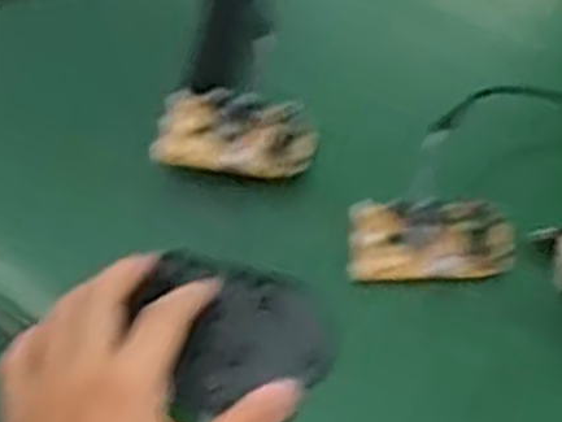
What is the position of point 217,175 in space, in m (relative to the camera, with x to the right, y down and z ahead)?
(-0.035, -0.020, 0.589)

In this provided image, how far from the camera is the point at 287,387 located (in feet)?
1.59

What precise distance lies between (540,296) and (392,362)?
0.09 m

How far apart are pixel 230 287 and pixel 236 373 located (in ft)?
0.15

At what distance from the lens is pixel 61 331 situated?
1.609ft

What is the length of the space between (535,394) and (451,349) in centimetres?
4.9

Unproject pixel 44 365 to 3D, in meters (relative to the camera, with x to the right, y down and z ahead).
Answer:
(-0.107, 0.071, 0.479)

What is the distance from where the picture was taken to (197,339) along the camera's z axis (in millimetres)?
511

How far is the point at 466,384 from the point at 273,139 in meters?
0.17

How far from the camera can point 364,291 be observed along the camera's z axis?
1.714 ft

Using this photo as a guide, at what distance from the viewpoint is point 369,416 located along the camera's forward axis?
0.50m

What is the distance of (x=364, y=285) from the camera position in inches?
20.52

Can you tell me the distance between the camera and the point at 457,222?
523 mm

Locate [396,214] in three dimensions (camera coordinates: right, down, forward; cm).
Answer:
(6.2, 0.2, 53.1)

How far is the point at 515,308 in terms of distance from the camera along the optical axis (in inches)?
20.19

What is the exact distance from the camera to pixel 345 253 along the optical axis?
1.740 ft

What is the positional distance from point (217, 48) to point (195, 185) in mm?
82
